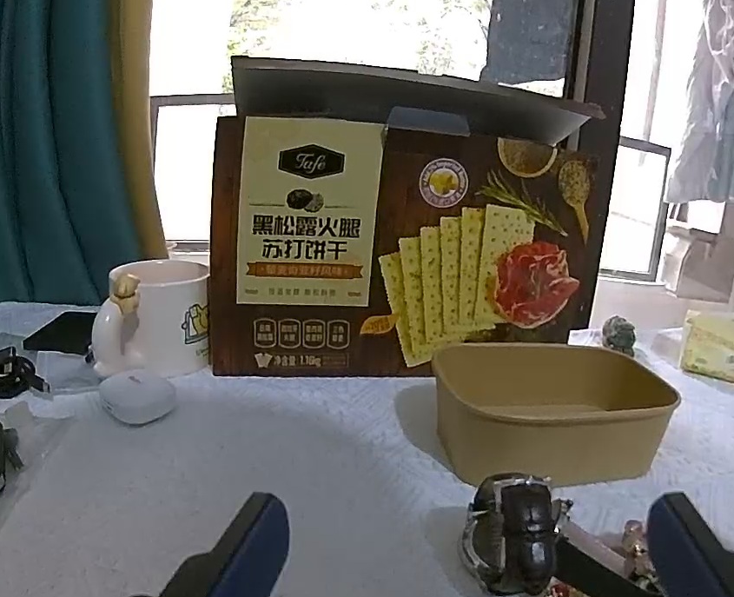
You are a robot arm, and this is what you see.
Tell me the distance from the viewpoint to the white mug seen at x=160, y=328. 16.6 in
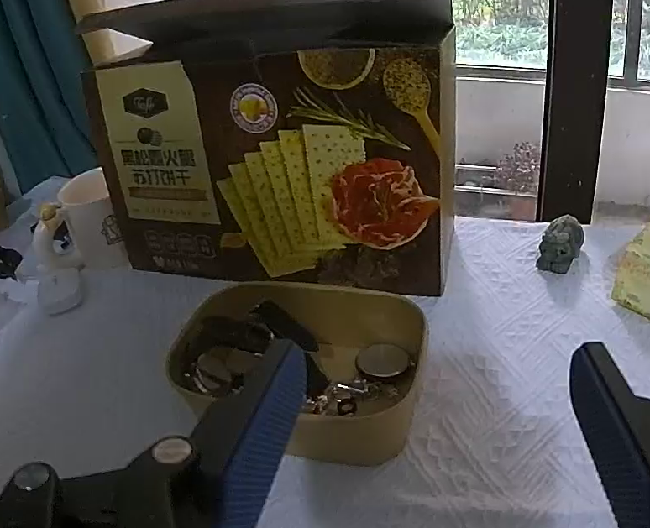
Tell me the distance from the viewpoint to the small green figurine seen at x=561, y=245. 16.7 in
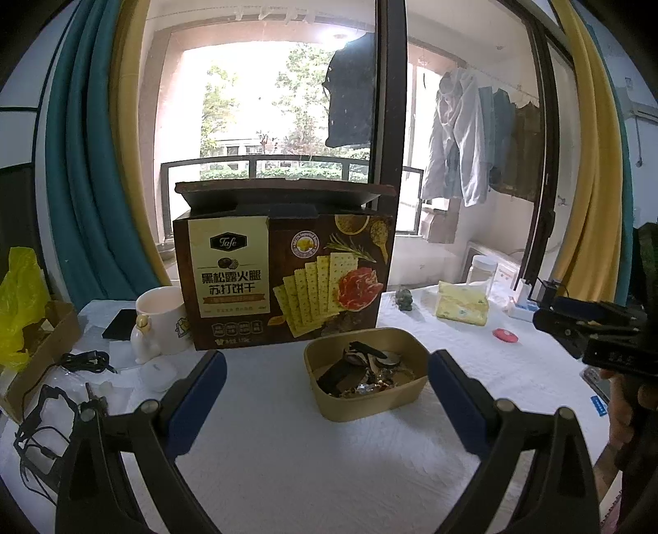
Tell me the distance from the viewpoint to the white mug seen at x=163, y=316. 12.7 in
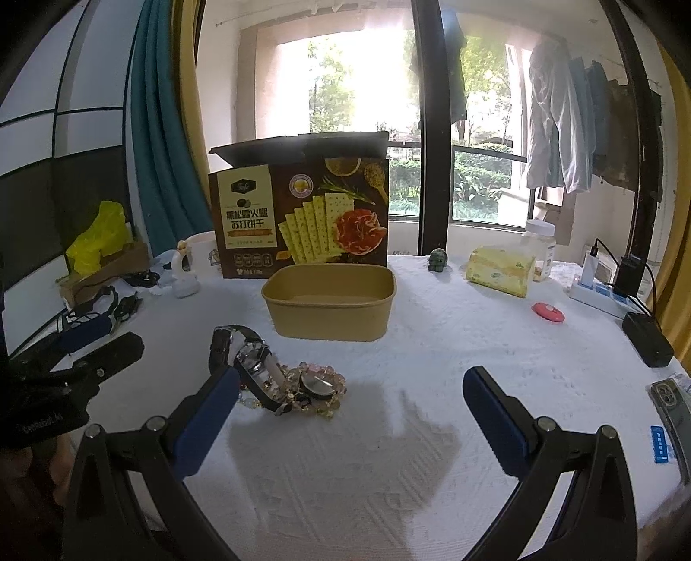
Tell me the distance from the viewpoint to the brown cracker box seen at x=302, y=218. 17.2 in
